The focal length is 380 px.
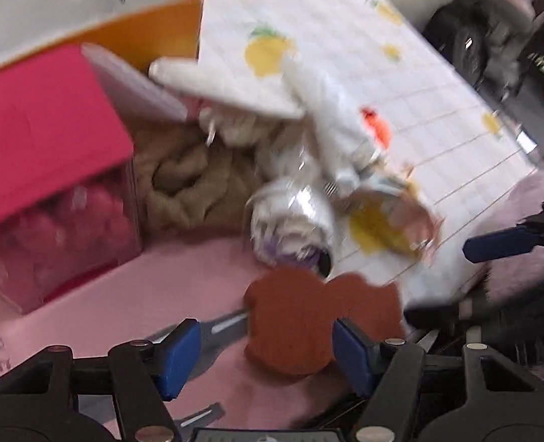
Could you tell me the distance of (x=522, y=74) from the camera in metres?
1.403

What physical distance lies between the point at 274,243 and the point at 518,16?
1.620 metres

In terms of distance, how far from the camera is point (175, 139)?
0.854 ft

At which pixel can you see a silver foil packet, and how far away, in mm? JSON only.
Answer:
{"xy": [294, 217], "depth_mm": 252}

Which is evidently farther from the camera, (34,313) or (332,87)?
(332,87)

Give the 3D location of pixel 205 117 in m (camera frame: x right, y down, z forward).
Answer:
(-0.044, -0.068, 0.238)

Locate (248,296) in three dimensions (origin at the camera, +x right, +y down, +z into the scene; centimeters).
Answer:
(-1.5, 5.0, 24.8)

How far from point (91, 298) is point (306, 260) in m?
0.162

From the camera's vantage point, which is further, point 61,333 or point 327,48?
point 327,48

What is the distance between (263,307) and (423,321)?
0.105 metres

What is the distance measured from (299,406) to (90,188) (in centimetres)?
19.9

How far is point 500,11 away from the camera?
1.174 m

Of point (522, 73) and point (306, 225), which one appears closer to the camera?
point (306, 225)

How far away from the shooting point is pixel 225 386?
23.9cm

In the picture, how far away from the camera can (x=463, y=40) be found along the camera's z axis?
0.866 meters

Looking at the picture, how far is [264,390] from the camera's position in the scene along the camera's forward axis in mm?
244

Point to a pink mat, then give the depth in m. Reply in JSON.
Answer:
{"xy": [88, 313], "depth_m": 0.243}

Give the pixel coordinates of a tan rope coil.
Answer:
[189,182]

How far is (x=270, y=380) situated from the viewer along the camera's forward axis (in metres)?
0.248

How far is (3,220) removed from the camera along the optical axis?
0.148 metres

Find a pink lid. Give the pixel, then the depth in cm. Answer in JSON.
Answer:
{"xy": [28, 172], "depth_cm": 16.0}

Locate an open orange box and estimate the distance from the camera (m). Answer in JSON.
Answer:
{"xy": [38, 17], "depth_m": 0.343}
